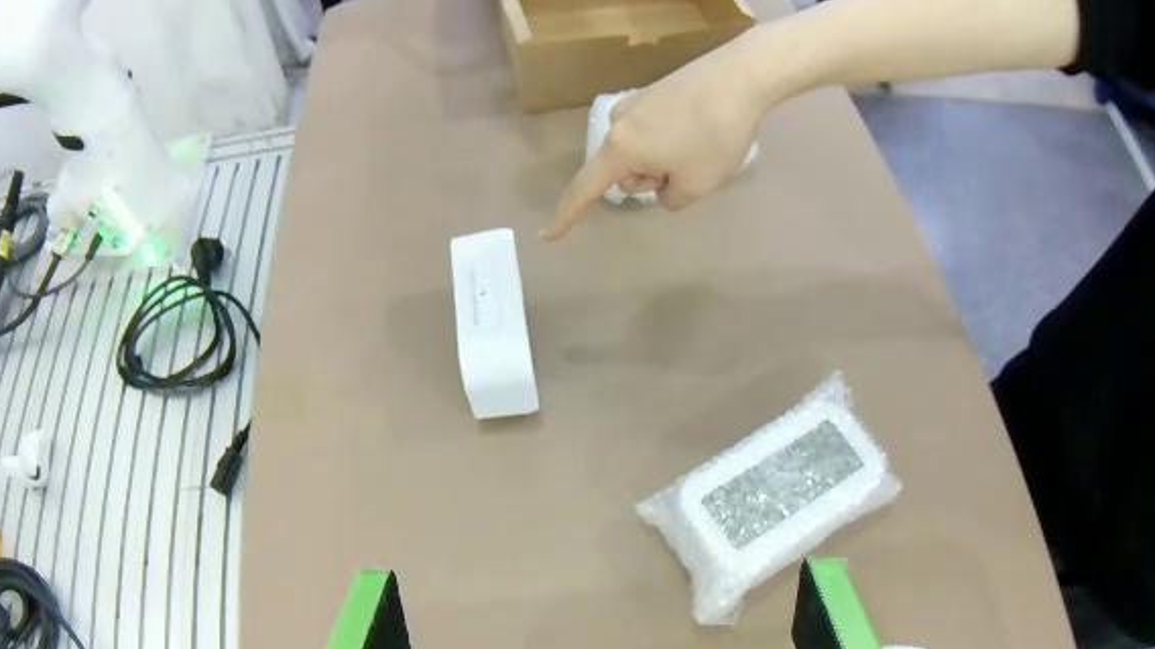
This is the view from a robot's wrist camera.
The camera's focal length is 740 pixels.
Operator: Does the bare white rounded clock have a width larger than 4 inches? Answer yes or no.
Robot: no
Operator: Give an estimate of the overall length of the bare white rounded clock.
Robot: The longest visible dimension of the bare white rounded clock is 5.5 inches.
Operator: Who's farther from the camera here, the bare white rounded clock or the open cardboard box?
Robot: When the bare white rounded clock and the open cardboard box are compared by camera distance, the farther is the open cardboard box.
